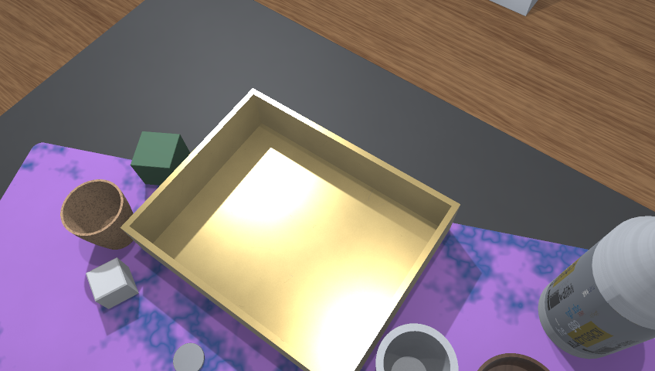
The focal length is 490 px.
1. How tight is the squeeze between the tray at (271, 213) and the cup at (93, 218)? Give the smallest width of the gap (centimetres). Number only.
0.6
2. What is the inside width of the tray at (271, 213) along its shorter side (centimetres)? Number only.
14.7
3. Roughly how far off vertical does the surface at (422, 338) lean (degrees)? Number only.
6
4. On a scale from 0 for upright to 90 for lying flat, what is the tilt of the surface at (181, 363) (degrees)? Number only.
90
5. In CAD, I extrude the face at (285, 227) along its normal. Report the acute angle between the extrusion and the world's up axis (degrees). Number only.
0
